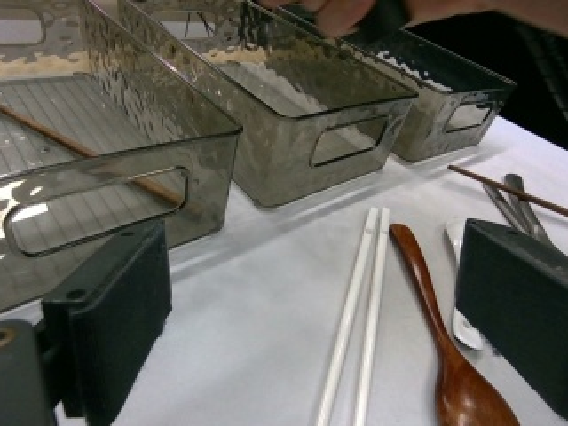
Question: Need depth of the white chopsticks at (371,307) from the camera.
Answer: About 9.1 in

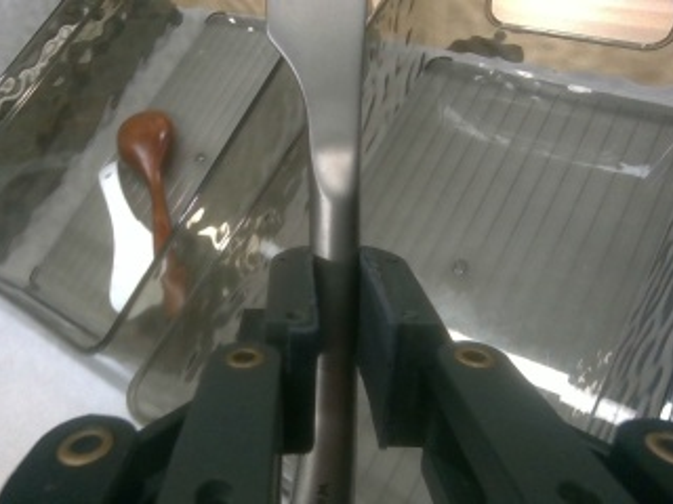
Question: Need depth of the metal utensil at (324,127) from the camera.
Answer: About 3.8 in

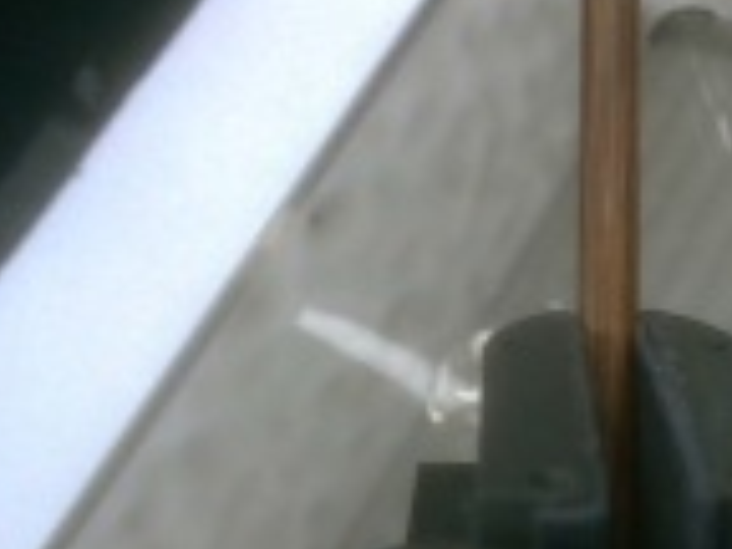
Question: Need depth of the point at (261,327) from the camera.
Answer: About 8.5 in

